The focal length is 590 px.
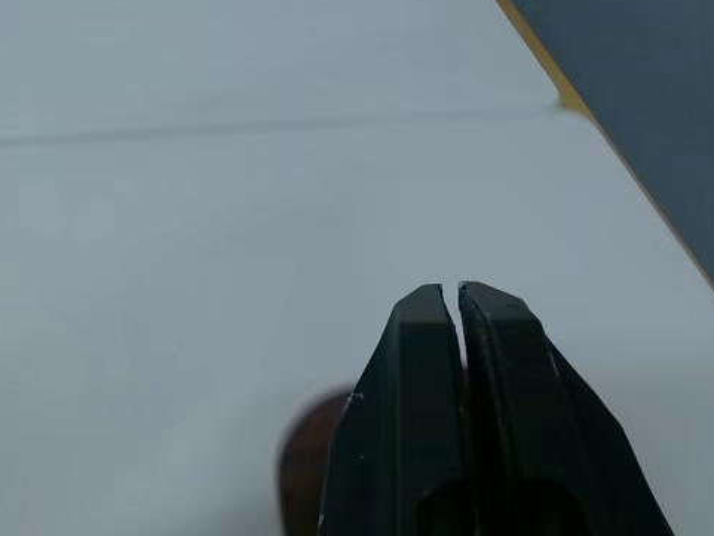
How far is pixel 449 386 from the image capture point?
2.59 inches

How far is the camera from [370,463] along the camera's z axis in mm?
62

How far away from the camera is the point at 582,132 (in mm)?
236

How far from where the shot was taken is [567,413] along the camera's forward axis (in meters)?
0.063

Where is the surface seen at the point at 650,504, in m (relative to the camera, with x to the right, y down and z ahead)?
(0.030, 0.024, 0.058)

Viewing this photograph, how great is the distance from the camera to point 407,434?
6.1 centimetres

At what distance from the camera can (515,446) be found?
0.196 ft

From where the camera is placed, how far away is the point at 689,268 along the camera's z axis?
0.186 m

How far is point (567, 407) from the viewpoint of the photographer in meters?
0.064

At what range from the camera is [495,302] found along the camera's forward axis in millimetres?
82
